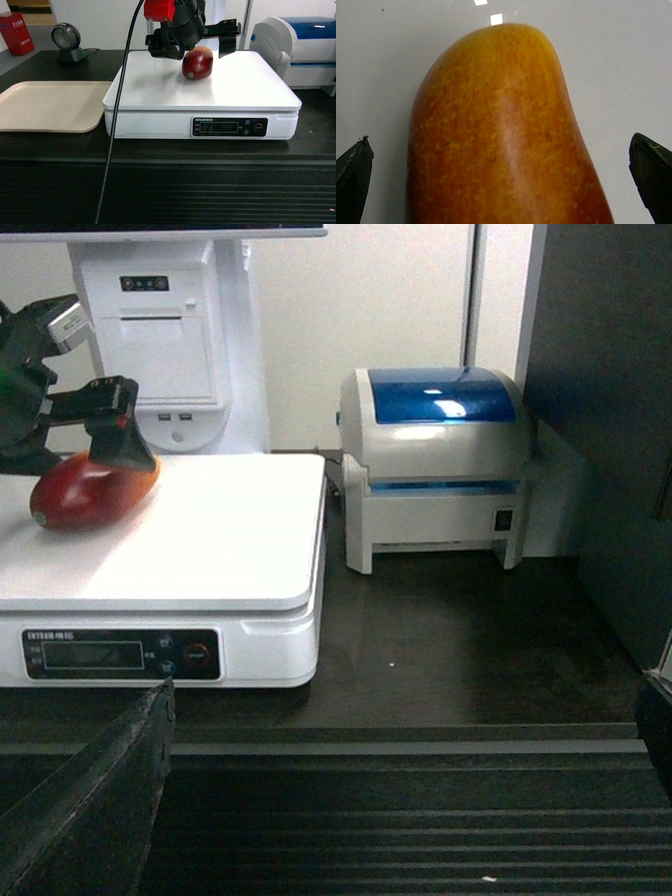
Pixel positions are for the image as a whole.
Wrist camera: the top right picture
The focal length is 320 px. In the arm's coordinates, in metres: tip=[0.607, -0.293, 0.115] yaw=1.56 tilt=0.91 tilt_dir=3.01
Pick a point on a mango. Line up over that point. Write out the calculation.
Mango: at (506, 157)
Where the gripper would land: (499, 148)
Gap right in the image ~ -0.003 m
Gap up in the image ~ -0.005 m
Image right, in the arm's axes = (cos(yaw), sin(yaw)) = (cos(1.56), sin(1.56)) = (0.011, 1.000)
Image up, in the arm's axes = (-sin(yaw), cos(yaw)) = (-1.000, 0.011)
Move = gap right * image right + gap up * image up = -0.003 * (0.011, 1.000) + (-0.005) * (-1.000, 0.011) = (0.005, -0.003) m
New position = tip + move = (0.607, -0.293) + (0.005, -0.003) = (0.612, -0.296) m
Distance to move = sqrt(0.005**2 + (-0.003)**2) = 0.006 m
Lined up before the move (within 0.02 m)? 0.006 < 0.02, so yes
